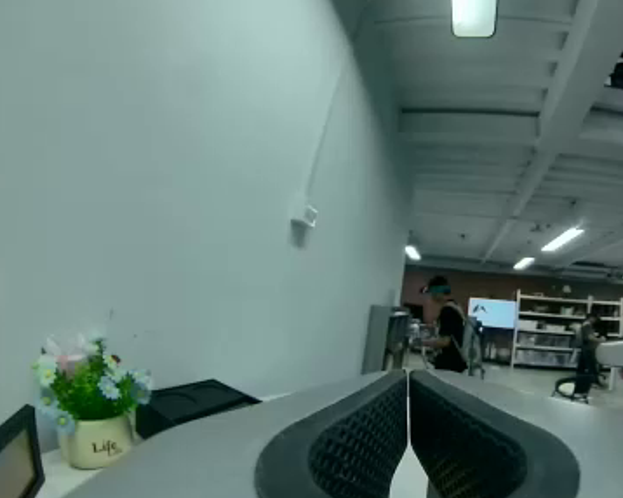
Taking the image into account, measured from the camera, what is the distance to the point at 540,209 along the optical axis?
8.802ft

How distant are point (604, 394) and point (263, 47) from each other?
5644mm

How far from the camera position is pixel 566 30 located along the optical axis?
72.8 cm

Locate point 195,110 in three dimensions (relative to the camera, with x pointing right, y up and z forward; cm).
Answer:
(-26.9, 29.5, 56.1)

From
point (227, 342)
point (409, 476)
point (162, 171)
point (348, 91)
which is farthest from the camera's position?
point (348, 91)

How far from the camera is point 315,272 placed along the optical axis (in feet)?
3.634

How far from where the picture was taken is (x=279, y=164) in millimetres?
833

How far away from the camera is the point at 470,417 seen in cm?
6.2

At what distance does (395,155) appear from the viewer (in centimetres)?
199.4

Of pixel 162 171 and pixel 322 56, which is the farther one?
pixel 322 56

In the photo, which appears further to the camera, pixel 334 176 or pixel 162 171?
pixel 334 176

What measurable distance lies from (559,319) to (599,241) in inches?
62.00

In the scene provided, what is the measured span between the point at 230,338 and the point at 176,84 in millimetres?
616

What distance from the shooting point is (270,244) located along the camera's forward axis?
2.791 ft

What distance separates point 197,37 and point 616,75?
9.802 ft

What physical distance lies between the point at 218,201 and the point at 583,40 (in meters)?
1.746

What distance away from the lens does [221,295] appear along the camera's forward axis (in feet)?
2.293

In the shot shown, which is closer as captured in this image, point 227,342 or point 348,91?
point 227,342

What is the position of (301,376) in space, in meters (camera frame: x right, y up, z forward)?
(-0.060, -0.521, 1.058)

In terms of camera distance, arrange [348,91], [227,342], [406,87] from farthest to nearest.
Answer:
1. [406,87]
2. [348,91]
3. [227,342]

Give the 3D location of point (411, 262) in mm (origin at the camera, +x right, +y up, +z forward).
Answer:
(1648, -229, 4191)

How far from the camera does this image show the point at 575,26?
2.136ft

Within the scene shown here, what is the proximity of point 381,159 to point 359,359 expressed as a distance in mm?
1370
